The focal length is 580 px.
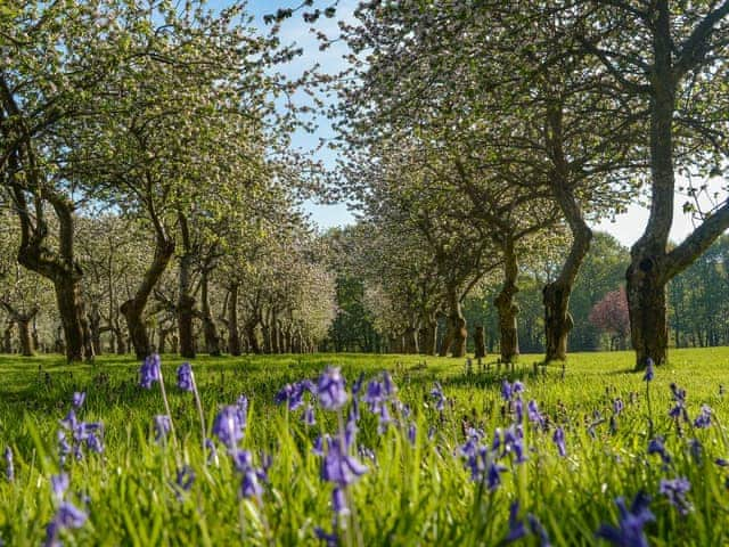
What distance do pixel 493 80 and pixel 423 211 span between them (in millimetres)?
15284

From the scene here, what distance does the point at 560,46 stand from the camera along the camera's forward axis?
14.7 metres

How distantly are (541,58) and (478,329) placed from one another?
13950mm

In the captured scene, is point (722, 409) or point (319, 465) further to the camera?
point (722, 409)

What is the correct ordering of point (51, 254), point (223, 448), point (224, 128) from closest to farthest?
point (223, 448) → point (224, 128) → point (51, 254)

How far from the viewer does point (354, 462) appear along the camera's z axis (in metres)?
1.53

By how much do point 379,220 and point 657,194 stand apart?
20.4 meters

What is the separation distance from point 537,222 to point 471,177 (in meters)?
5.50

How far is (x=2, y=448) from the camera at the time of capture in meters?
4.96

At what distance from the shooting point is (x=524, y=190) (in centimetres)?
2567

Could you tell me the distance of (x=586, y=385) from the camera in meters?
10.2

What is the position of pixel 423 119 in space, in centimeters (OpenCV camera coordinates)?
(183, -482, 1820)

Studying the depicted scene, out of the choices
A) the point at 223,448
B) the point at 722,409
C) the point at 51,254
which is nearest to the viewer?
the point at 223,448

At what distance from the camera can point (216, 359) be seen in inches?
1101

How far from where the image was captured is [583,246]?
20625 millimetres

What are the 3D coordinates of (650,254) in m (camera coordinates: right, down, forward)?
(7.68, -0.50, 15.64)

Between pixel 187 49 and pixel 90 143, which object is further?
pixel 90 143

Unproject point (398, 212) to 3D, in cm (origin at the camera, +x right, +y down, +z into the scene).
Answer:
(193, -350, 3347)

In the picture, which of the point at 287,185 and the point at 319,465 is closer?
the point at 319,465

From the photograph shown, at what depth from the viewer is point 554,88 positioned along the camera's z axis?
18.9 meters

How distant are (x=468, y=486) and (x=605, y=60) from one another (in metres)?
15.7

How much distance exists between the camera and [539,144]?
20531 mm

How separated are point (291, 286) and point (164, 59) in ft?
144
